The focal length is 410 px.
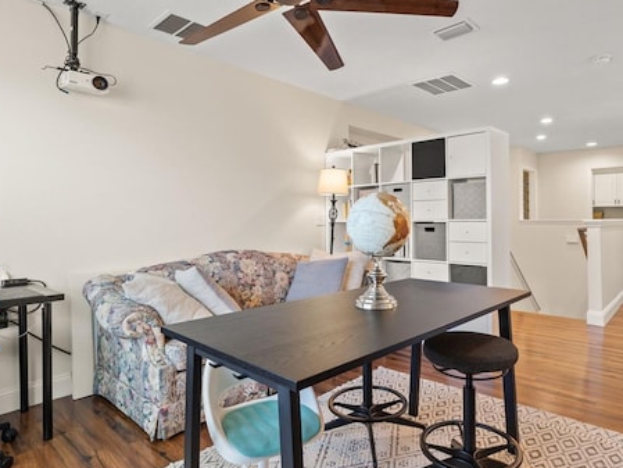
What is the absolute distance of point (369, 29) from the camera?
3.01 metres

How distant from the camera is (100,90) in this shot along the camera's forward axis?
2.97 metres

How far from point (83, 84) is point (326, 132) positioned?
8.17 ft

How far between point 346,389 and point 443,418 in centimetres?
61

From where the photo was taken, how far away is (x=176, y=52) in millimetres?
3501

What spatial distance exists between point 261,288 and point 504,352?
7.44 ft

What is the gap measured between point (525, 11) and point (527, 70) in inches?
47.1

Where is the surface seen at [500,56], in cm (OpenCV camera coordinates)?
(166, -156, 338)

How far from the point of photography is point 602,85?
13.2 ft

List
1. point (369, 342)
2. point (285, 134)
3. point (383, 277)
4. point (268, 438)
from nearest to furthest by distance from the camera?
point (369, 342)
point (268, 438)
point (383, 277)
point (285, 134)

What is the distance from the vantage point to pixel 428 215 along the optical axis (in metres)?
3.89

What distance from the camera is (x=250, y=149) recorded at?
4.02 metres

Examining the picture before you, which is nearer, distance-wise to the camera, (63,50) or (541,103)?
(63,50)

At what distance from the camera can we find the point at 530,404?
8.11 ft

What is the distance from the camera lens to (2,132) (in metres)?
2.76

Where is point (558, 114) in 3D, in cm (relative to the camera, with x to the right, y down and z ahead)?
(337, -163, 520)

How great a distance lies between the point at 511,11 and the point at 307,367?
2811 millimetres

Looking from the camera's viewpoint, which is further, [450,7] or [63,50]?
[63,50]

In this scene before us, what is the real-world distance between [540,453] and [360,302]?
48.4 inches

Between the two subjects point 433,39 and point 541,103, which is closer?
point 433,39

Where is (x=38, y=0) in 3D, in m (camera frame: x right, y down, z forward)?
(-1.76, -1.52, 2.84)

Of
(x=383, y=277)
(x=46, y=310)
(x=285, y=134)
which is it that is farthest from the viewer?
(x=285, y=134)

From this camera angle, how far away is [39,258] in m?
2.91
